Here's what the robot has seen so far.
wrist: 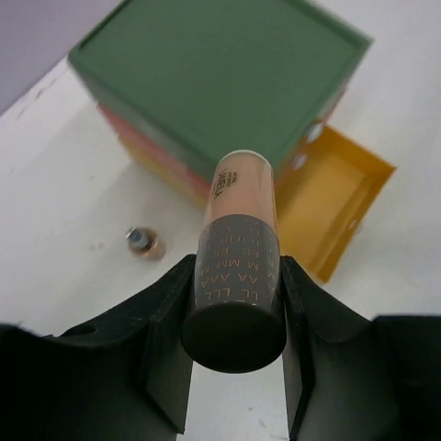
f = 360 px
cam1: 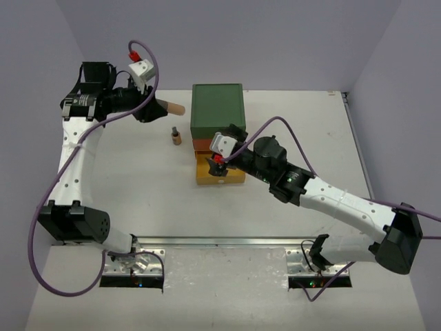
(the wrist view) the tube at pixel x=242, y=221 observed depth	12.7 centimeters
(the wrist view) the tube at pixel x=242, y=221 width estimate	2.8 centimeters
